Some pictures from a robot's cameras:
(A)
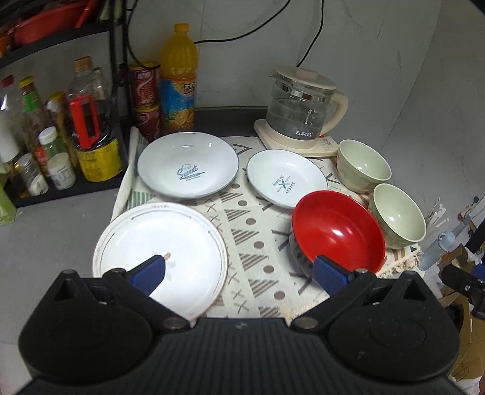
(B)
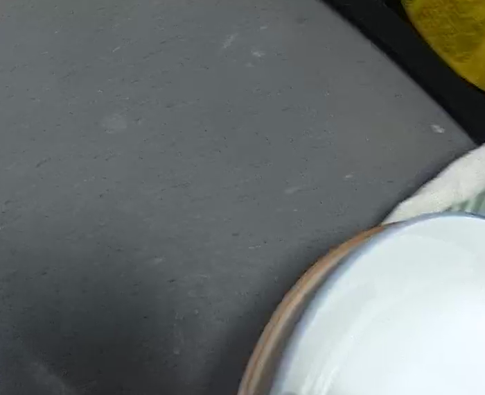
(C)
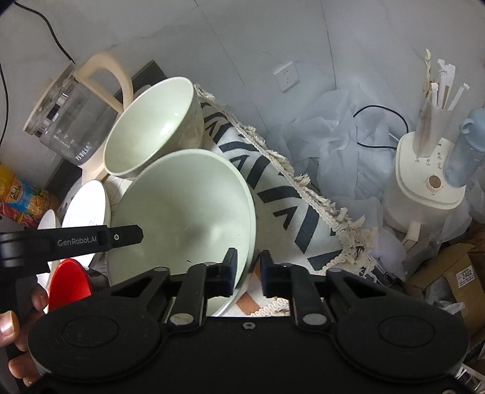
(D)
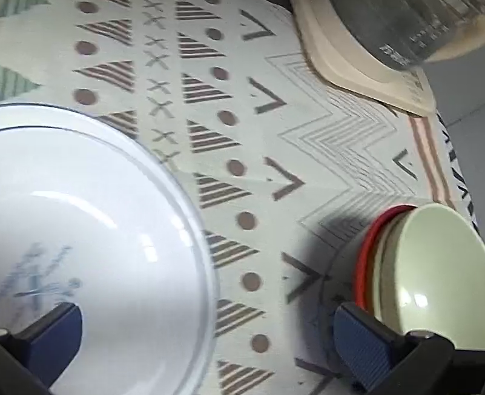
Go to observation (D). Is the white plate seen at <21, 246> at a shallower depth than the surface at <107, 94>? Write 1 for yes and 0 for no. 1
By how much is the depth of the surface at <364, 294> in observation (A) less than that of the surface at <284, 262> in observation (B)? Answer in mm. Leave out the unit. 136
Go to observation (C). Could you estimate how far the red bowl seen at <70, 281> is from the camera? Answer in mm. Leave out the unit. 222
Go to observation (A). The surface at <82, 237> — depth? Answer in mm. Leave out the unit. 320
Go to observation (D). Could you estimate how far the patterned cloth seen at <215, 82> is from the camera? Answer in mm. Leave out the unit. 378
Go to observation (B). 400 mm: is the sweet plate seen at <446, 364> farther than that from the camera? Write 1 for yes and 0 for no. 0
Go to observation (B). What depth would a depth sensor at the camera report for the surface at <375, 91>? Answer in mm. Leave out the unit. 275
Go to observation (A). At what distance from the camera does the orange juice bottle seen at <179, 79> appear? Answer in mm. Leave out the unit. 399
